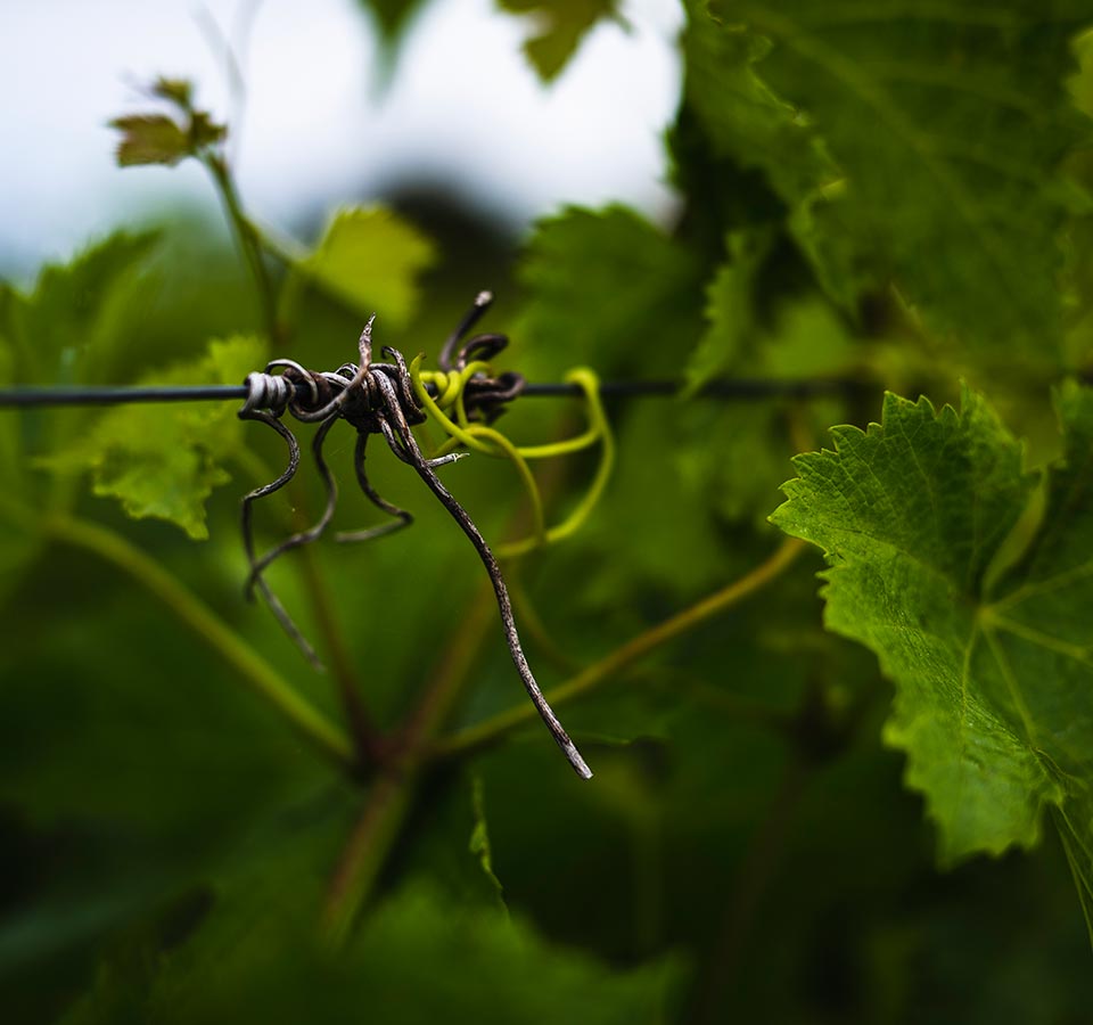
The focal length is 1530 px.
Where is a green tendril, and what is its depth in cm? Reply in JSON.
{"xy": [519, 452], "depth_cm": 32.9}
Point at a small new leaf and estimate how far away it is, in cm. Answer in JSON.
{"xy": [149, 140], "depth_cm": 33.8}
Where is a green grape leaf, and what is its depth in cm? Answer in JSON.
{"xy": [169, 443], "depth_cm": 33.0}
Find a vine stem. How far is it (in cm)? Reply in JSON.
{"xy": [624, 654], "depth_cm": 35.6}
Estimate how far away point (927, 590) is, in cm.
32.0
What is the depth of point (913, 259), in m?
0.408
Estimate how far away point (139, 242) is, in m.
0.399
